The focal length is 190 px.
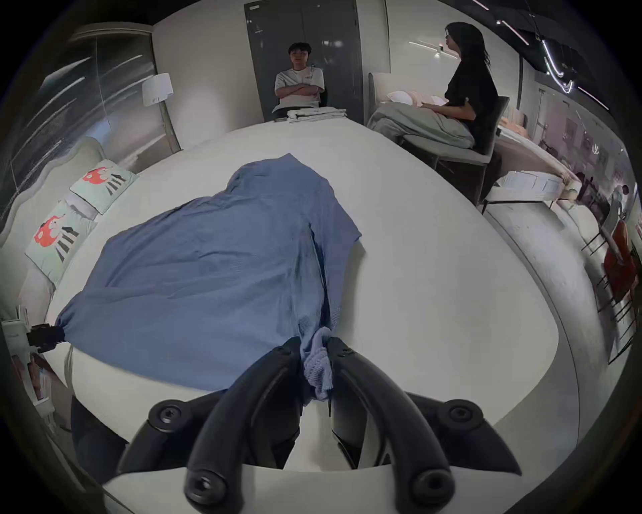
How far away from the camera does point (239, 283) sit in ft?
0.643

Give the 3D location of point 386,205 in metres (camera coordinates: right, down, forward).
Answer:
(0.103, -0.083, 0.282)

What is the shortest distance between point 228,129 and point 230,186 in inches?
105.39

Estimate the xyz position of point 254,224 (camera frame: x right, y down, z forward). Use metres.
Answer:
(-0.097, -0.049, 0.262)

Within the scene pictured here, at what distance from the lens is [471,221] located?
0.821 feet

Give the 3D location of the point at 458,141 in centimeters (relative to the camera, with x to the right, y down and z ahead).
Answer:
(68.9, -58.6, 67.0)

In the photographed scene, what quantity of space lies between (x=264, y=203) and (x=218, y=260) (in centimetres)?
12.3

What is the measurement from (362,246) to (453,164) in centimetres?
99.5

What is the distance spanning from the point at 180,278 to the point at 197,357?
0.114 m

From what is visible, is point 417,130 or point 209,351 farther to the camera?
point 417,130

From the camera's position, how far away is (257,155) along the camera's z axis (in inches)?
19.40

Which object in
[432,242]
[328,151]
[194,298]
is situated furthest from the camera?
[328,151]

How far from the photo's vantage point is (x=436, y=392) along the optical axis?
119 mm

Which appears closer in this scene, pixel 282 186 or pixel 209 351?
pixel 209 351

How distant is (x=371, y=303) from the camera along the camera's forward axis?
18.2 centimetres

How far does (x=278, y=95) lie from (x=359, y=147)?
1.465 meters

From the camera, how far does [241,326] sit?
166 mm

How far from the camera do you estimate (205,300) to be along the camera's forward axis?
0.185 m

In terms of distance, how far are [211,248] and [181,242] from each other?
7.3 centimetres

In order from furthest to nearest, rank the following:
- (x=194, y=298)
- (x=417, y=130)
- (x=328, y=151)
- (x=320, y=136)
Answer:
(x=417, y=130) > (x=320, y=136) > (x=328, y=151) > (x=194, y=298)

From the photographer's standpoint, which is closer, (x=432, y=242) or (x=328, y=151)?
(x=432, y=242)

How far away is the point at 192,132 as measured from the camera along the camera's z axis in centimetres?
193.7

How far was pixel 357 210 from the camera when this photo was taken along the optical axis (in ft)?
0.906
